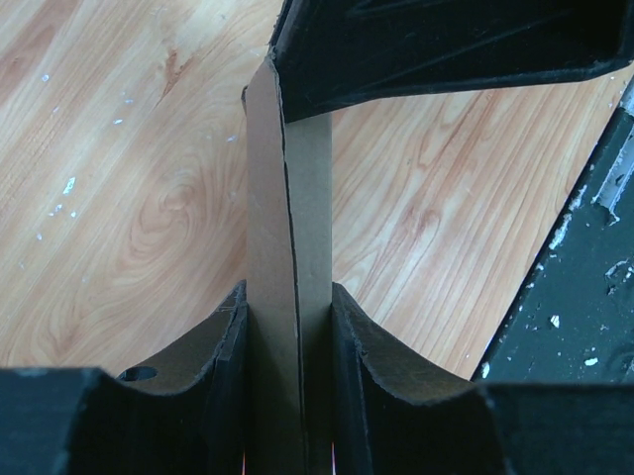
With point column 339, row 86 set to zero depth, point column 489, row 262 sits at eleven centimetres.
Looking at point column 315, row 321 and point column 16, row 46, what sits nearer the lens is point column 315, row 321.
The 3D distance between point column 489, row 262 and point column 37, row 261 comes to twenty-two centimetres.
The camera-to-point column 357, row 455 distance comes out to seven centimetres.
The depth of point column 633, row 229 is twenty-three centimetres.
